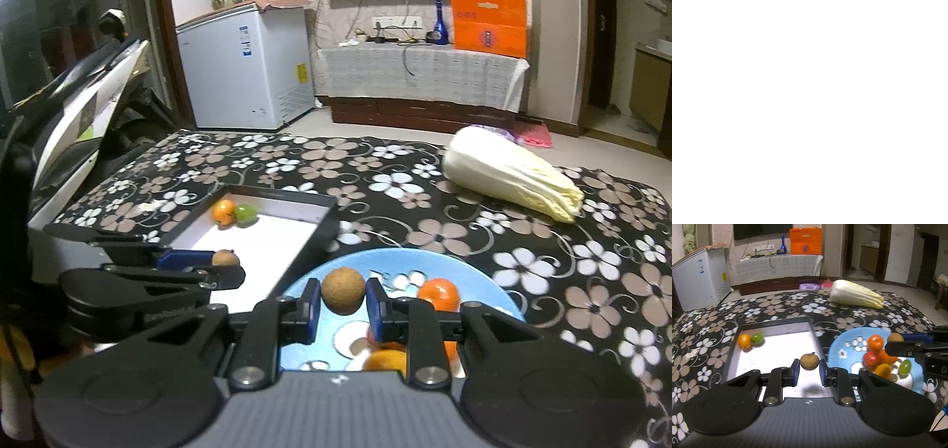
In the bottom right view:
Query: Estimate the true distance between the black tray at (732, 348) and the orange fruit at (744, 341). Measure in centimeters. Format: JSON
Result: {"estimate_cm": 3.7}
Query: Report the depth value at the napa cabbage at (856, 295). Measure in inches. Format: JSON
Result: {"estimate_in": 15.9}
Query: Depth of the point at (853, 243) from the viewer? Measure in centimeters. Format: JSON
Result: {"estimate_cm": 267.5}
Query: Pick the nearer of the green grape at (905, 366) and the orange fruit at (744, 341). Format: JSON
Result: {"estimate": "green grape"}
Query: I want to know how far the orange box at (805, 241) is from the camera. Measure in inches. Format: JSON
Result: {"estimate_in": 53.2}
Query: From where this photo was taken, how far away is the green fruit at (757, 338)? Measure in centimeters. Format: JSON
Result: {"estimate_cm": 27.5}
